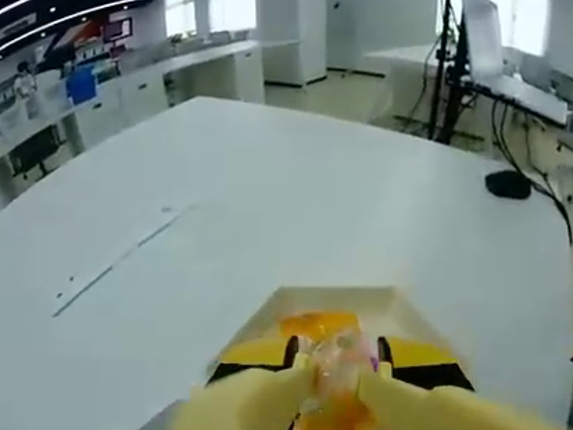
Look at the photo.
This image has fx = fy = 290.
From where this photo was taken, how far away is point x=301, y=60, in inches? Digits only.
146.0

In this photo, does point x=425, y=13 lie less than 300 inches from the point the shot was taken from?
yep

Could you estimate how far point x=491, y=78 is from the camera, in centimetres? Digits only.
54.7

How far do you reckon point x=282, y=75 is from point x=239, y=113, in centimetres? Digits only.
359.7

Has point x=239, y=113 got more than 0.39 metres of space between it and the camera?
yep

